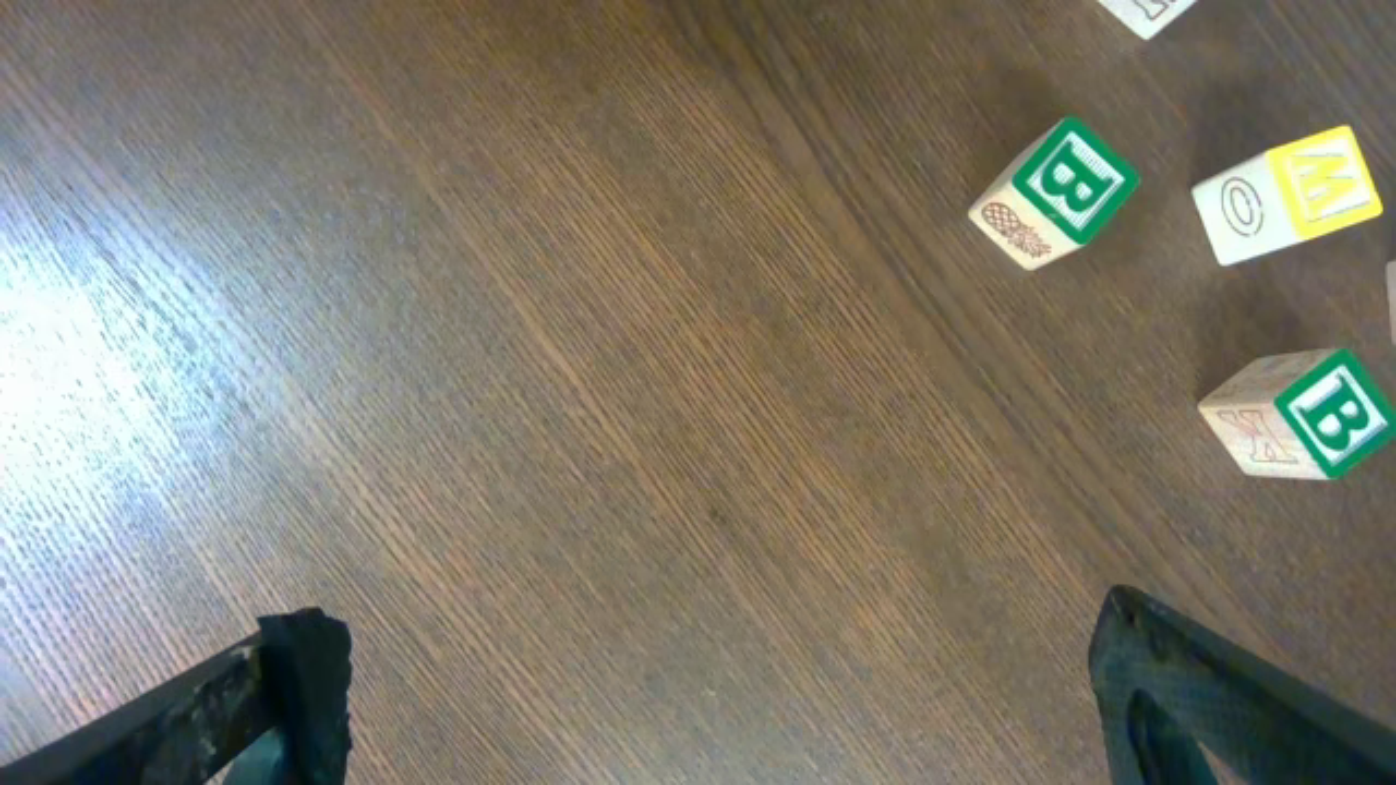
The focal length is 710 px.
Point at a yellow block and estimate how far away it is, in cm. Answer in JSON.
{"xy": [1316, 164], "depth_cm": 21.5}
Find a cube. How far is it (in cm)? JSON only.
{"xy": [1063, 186], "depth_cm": 21.0}
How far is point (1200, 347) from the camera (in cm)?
24.0
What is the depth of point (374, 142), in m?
0.231
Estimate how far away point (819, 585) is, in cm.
22.7
